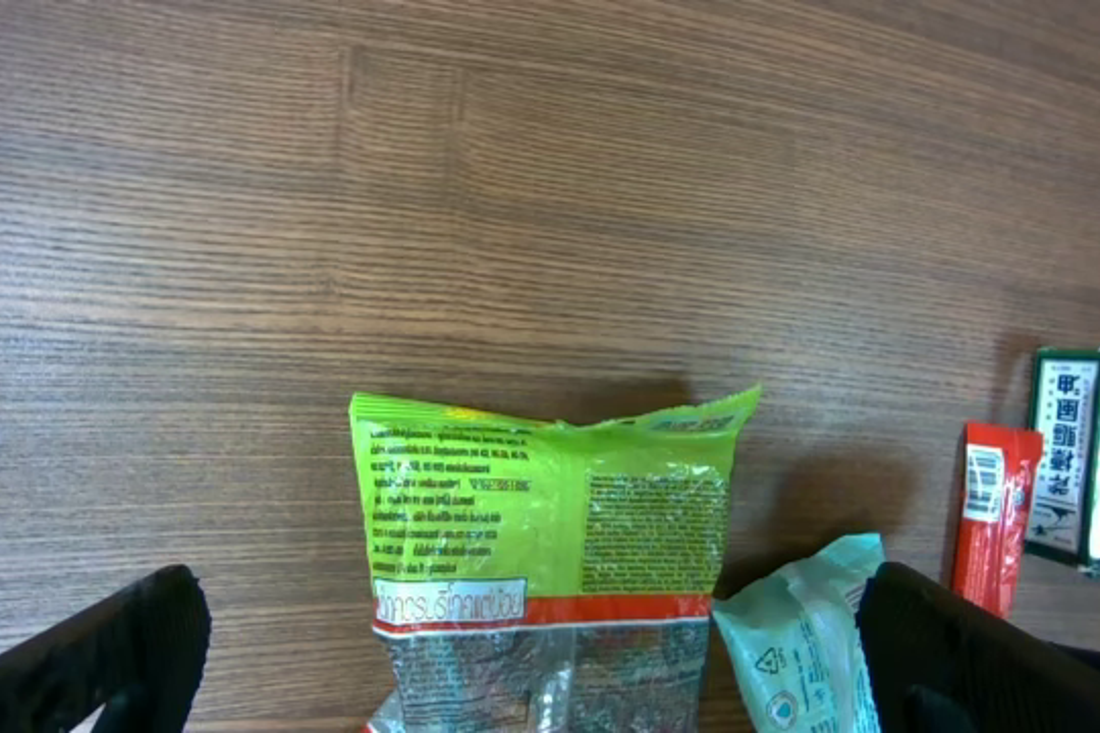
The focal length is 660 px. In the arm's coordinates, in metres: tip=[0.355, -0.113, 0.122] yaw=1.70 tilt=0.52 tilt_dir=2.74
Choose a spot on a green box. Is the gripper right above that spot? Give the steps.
Green box: pixel (1090, 383)
Going straight down, the gripper lands at: (433, 475)
Error right in the image ≈ 0.282 m
Error up in the image ≈ 0.028 m
Image right, in the arm's axes = (cos(yaw), sin(yaw)) = (cos(1.70), sin(1.70)) = (-0.129, 0.992)
Image up, in the arm's axes = (-sin(yaw), cos(yaw)) = (-0.992, -0.129)
Move = error right × image right + error up × image up = 0.282 × (-0.129, 0.992) + 0.028 × (-0.992, -0.129) = (-0.064, 0.276) m
New position = tip + move = (0.355, -0.113) + (-0.064, 0.276) = (0.291, 0.163) m
Distance to move = √((-0.064)² + 0.276²) = 0.283 m
Lined up (within 0.02 m)? 0.283 ≥ 0.02, so no
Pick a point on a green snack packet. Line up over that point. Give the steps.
Green snack packet: pixel (546, 522)
Going straight down, the gripper lands at: (433, 475)
Error right in the image ≈ 0.036 m
Error up in the image ≈ -0.017 m
Image right, in the arm's axes = (cos(yaw), sin(yaw)) = (cos(1.70), sin(1.70)) = (-0.129, 0.992)
Image up, in the arm's axes = (-sin(yaw), cos(yaw)) = (-0.992, -0.129)
Move = error right × image right + error up × image up = 0.036 × (-0.129, 0.992) + (-0.017) × (-0.992, -0.129) = (0.012, 0.038) m
New position = tip + move = (0.355, -0.113) + (0.012, 0.038) = (0.367, -0.075) m
Distance to move = √(0.012² + 0.038²) = 0.040 m
Lined up before the move (within 0.02 m)? 0.040 ≥ 0.02, so no
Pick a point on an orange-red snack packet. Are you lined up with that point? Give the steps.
Orange-red snack packet: pixel (1005, 448)
Going straight down, the gripper lands at: (433, 475)
Error right in the image ≈ 0.252 m
Error up in the image ≈ -0.001 m
Image right, in the arm's axes = (cos(yaw), sin(yaw)) = (cos(1.70), sin(1.70)) = (-0.129, 0.992)
Image up, in the arm's axes = (-sin(yaw), cos(yaw)) = (-0.992, -0.129)
Move = error right × image right + error up × image up = 0.252 × (-0.129, 0.992) + (-0.001) × (-0.992, -0.129) = (-0.032, 0.250) m
New position = tip + move = (0.355, -0.113) + (-0.032, 0.250) = (0.323, 0.137) m
Distance to move = √((-0.032)² + 0.250²) = 0.252 m
Lined up (within 0.02 m)? 0.252 ≥ 0.02, so no
